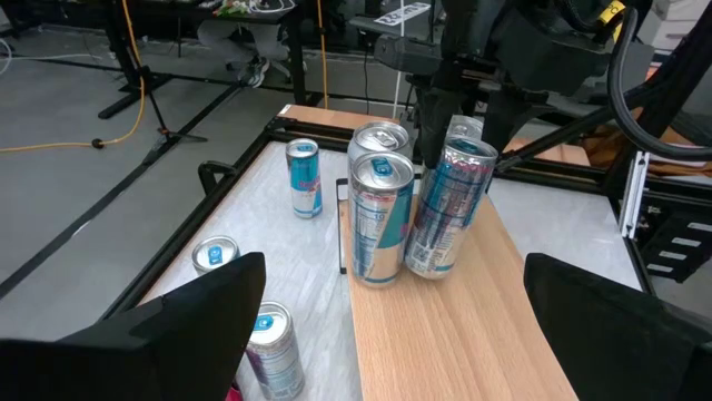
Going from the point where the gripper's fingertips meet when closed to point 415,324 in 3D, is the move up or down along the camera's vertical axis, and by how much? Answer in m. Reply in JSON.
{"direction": "down", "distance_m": 0.095}

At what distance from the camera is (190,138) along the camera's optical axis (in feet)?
7.707

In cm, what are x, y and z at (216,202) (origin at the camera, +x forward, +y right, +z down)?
(66.9, -26.6, -0.3)

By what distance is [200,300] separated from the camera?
74 mm

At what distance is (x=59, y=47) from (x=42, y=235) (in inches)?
107.56

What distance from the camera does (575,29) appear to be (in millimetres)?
227

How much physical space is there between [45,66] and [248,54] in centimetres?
194.3

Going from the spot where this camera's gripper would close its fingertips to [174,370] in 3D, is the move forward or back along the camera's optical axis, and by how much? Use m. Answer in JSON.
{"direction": "back", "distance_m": 0.045}

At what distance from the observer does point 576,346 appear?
0.274 feet

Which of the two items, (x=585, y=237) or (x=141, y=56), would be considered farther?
(x=141, y=56)

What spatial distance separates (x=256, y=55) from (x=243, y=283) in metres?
3.067

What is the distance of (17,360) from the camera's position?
39mm

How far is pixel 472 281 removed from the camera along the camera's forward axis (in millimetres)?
378

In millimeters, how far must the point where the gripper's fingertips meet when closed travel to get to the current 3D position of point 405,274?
281

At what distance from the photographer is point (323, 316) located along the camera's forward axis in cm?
50.7

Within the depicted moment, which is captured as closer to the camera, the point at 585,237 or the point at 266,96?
the point at 585,237

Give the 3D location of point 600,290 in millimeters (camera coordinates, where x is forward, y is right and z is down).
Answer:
(78, 53, 19)

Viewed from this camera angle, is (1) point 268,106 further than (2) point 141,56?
No

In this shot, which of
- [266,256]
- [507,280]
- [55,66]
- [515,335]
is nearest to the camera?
[515,335]

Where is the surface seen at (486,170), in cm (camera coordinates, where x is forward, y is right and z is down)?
(29.0, 10.3, -2.7)

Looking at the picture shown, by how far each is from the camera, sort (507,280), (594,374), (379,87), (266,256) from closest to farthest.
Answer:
(594,374) < (507,280) < (266,256) < (379,87)

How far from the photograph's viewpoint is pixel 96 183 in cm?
201.9

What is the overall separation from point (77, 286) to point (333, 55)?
2.534 meters

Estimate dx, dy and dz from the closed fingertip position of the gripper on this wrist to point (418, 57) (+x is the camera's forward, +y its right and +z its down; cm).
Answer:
(14.1, 3.2, -12.1)

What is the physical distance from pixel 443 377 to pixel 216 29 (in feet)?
9.661

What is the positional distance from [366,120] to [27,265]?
1729mm

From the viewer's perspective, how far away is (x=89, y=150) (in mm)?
2241
